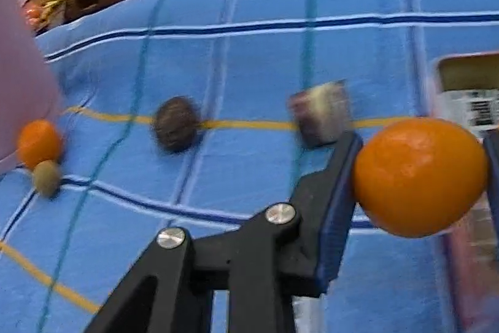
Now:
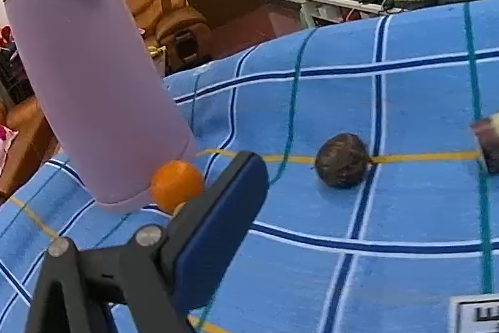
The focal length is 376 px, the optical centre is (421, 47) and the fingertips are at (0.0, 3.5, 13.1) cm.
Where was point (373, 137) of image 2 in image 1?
[207, 101]
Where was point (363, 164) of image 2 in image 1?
[193, 128]
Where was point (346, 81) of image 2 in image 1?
[193, 42]
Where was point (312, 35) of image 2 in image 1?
out of view
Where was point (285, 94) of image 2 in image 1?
[138, 53]
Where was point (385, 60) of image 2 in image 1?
[230, 22]
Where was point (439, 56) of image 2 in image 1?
[280, 21]
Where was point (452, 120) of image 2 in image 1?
[283, 88]
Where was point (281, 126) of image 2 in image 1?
[132, 85]
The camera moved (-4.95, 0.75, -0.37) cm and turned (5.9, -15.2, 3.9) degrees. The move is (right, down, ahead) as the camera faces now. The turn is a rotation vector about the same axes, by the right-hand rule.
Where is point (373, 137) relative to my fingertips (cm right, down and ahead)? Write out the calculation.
Same point in image 1: (207, 101)
Lens distortion: too large to triangulate
Depth by eye: about 28.5 cm
Right of the camera: about -3.7 cm
Down from the camera: about 7.0 cm
Offset = (right, down, depth) - fingertips = (-3.7, 7.0, 28.5) - (0.0, 3.5, 13.1) = (-3.7, 3.5, 15.4) cm
If I closed now, would that point be between the fingertips? no
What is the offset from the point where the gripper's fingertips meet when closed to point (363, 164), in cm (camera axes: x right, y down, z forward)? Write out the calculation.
Same point in image 1: (193, 128)
Lens distortion: too large to triangulate
Depth by eye: about 24.7 cm
Right of the camera: about -3.9 cm
Down from the camera: about 8.0 cm
Offset = (right, down, depth) - fingertips = (-3.9, 8.0, 24.7) - (0.0, 3.5, 13.1) = (-3.9, 4.5, 11.6) cm
If I closed now, would that point be between the fingertips? no
